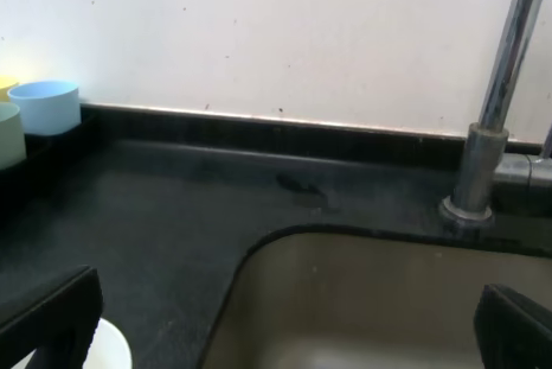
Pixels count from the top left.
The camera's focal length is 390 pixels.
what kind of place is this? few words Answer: Counter beside a sink
Is the target, the tap at x=509, y=72, left or right of where the fingers are? Answer: right
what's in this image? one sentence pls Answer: A black countertop with a sink and metal faucet on the right, a few pastel cups at the left edge, and dark gripper fingers in the lower corners.
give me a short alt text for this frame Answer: Gripper view of sink and cups
